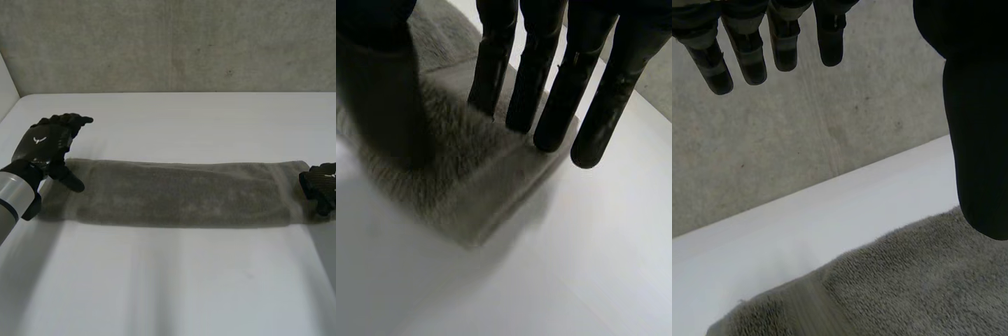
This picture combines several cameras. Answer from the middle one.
the point at (665, 85) depth value (millimeters): 554
the point at (658, 129) camera distance (millimeters): 491
camera depth of the point at (649, 102) (millimeters): 577
measured depth of the point at (661, 134) (millimeters): 486
camera-to-point at (664, 142) distance (millimeters): 462
